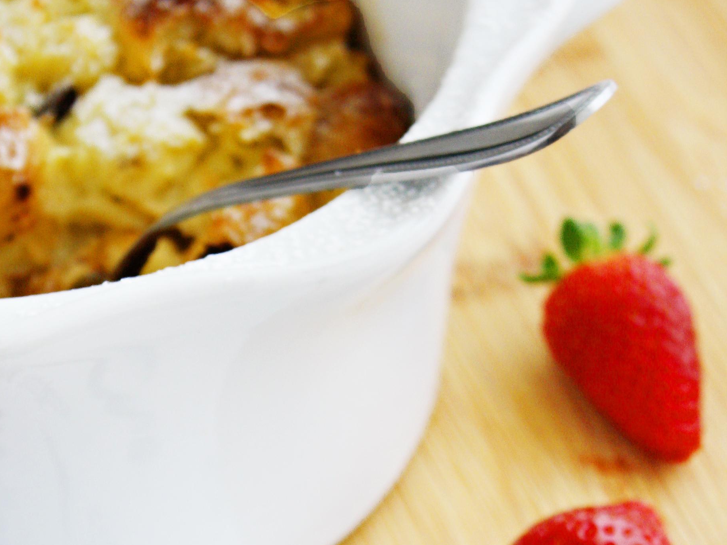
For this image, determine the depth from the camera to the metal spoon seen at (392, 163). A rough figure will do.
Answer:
around 44cm
